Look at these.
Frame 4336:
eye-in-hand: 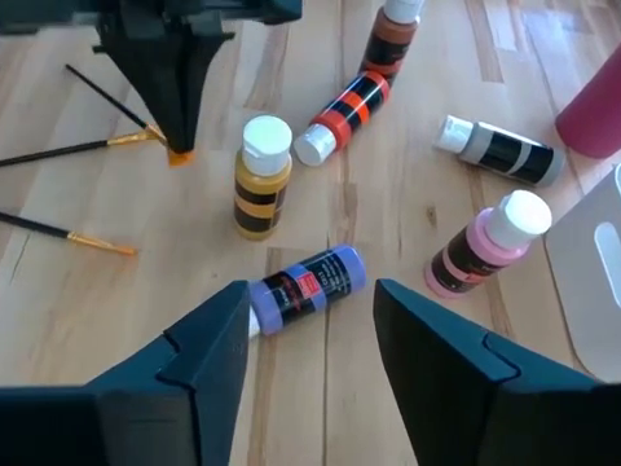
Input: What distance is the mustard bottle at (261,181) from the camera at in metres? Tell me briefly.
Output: Estimated at 0.243 metres.
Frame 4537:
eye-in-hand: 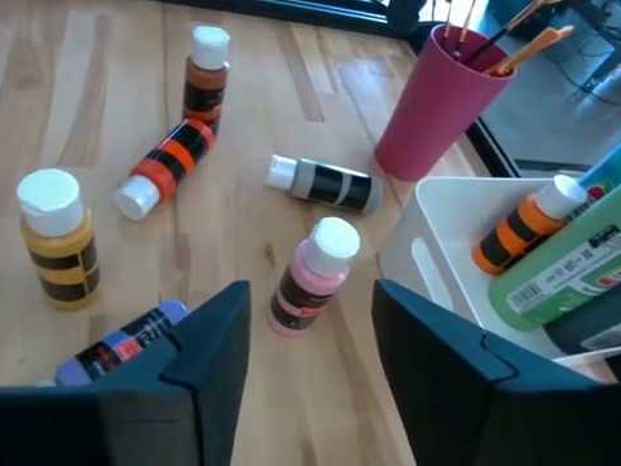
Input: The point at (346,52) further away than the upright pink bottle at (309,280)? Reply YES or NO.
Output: YES.
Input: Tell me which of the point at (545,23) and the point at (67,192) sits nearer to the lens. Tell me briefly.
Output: It's the point at (67,192).
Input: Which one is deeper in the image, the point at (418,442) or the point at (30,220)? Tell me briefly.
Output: The point at (30,220) is deeper.
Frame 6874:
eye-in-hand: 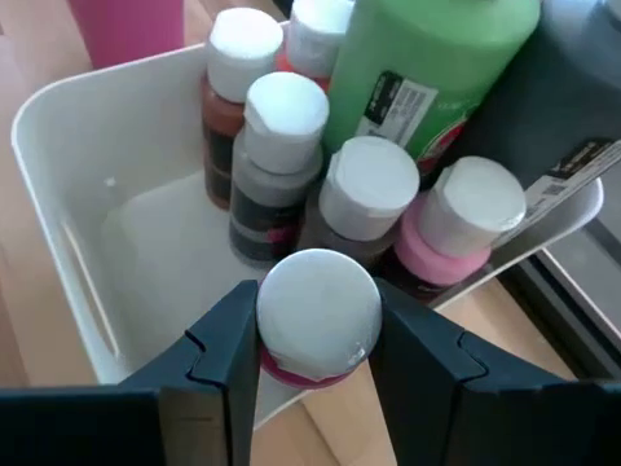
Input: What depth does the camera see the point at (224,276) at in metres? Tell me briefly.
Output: 0.209 metres or so.
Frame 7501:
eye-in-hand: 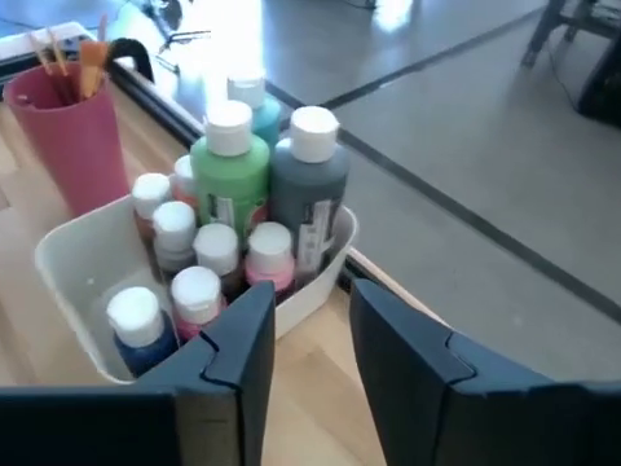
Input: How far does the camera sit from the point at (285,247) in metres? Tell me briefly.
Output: Looks like 0.258 metres.
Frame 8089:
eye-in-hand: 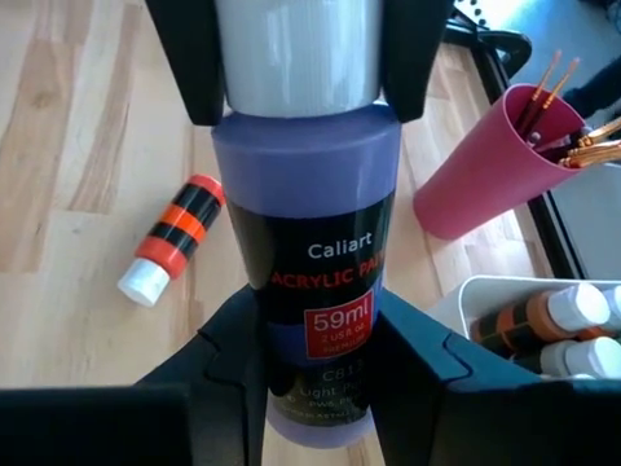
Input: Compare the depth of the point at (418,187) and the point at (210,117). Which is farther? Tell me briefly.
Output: the point at (418,187)
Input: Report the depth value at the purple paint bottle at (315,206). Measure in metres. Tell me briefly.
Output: It's roughly 0.065 metres from the lens.
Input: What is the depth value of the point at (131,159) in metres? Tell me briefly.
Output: 0.328 metres, roughly.
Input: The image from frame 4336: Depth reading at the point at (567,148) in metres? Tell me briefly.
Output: Around 0.404 metres.
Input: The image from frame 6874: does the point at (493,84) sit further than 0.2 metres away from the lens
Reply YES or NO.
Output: NO.
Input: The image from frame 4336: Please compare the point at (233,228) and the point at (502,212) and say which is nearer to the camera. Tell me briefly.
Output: It's the point at (502,212).
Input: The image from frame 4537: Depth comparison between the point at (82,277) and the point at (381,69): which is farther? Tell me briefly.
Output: The point at (381,69) is more distant.
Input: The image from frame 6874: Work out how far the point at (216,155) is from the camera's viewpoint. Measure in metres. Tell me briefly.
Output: It's roughly 0.183 metres from the lens.
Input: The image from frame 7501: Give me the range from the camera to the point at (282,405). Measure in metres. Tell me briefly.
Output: Estimated at 0.296 metres.
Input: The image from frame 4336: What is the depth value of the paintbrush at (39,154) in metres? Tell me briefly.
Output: Close to 0.304 metres.
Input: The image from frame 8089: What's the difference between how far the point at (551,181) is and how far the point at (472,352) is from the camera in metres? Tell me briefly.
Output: Roughly 0.238 metres.
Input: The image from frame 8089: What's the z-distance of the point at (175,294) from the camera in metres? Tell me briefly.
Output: 0.293 metres.
